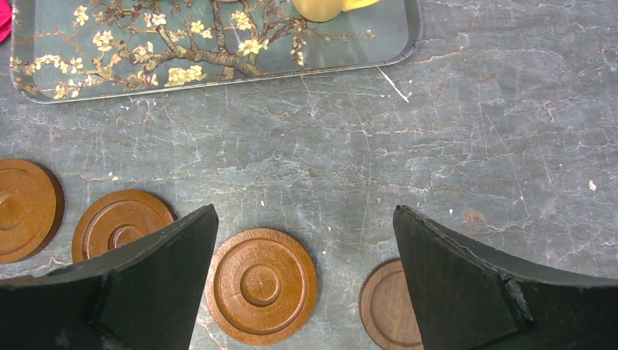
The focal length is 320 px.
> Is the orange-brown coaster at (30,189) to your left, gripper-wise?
yes
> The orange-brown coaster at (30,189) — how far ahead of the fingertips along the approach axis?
11.4 cm
